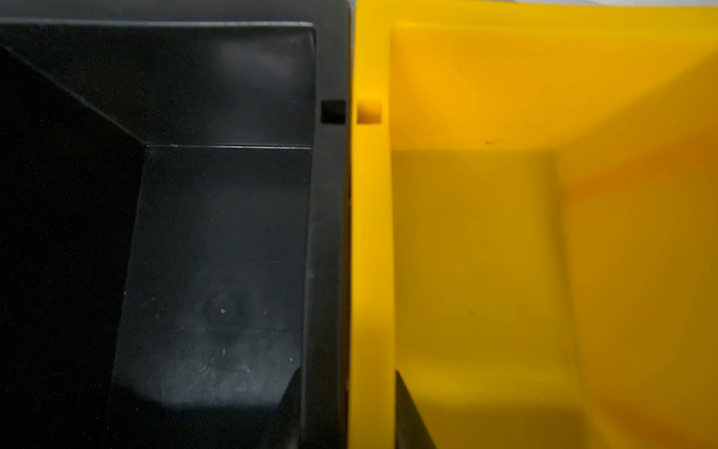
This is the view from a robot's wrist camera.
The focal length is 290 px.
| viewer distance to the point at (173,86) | 0.10 meters |
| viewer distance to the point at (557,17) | 0.09 meters |
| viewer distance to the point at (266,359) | 0.13 meters |
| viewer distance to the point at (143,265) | 0.14 meters |
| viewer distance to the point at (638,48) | 0.09 meters |
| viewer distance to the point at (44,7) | 0.08 meters |
